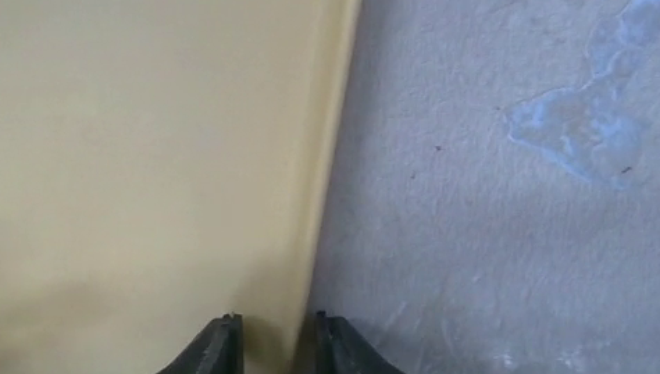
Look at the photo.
3D distance between the point at [25, 367] and the point at [478, 171]:
13.1 cm
line length the point at [653, 220] to the point at [602, 332]:
2.9 cm
the point at [141, 331] distance from viewpoint:
15.4 cm
